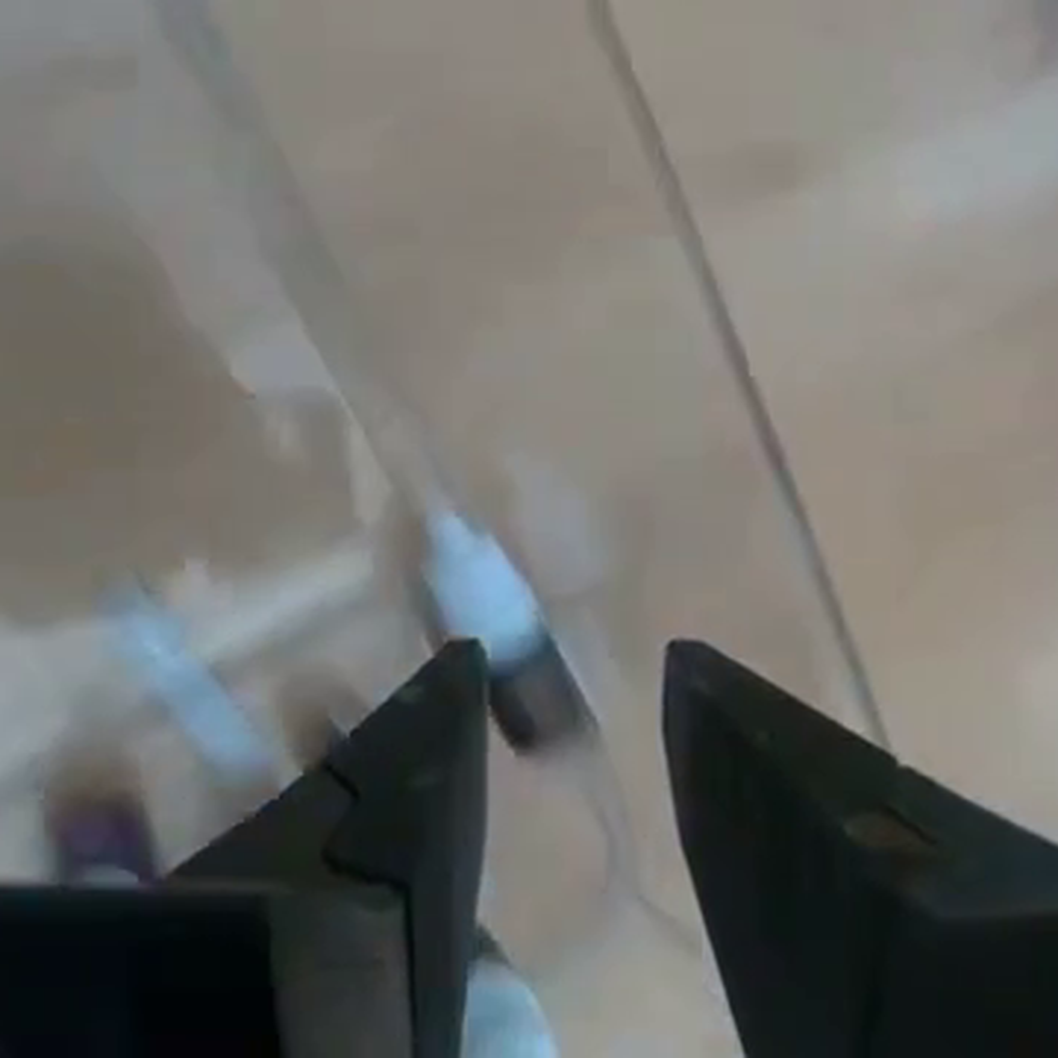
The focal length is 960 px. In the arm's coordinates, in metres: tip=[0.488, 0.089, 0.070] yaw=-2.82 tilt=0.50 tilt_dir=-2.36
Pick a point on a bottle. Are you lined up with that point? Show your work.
Bottle: at (483, 615)
Spot straight below the gripper: (355, 580)
Offset right in the image ≈ 0.017 m
Offset up in the image ≈ -0.005 m
Image right, in the arm's axes = (cos(yaw), sin(yaw)) = (cos(-2.82), sin(-2.82)) = (-0.949, -0.316)
Image up, in the arm's axes = (-sin(yaw), cos(yaw)) = (0.316, -0.949)
Move = offset right · image right + offset up · image up = 0.017 · (-0.949, -0.316) + (-0.005) · (0.316, -0.949) = (-0.018, -0.001) m
Goal = tip + move = (0.488, 0.089) + (-0.018, -0.001) = (0.470, 0.088) m
Length of the move = √((-0.018)² + (-0.001)²) = 0.018 m
Lined up (within 0.02 m)? 0.018 < 0.02, so yes
